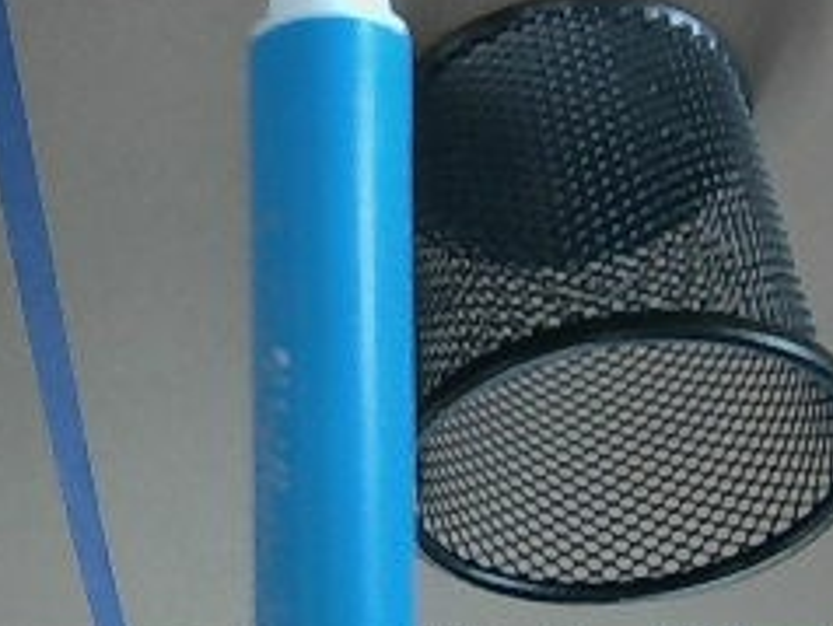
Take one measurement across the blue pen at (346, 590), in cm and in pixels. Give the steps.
Actual size ≈ 1.3 cm
Endpoints: (257, 592), (411, 590)
Apparent size = sqrt((411 - 257)^2 + (592 - 590)^2) = 154 px
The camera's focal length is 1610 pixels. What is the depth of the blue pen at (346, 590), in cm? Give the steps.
Depth = focal length * actual size / apparent size = 1610 * 1.3 / 154 = 13.6 cm
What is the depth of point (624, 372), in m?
0.351
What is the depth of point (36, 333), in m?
0.423
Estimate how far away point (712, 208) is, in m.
0.303
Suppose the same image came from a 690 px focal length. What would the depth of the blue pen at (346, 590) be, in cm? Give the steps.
Depth = focal length * actual size / apparent size = 690 * 1.3 / 154 = 5.8 cm
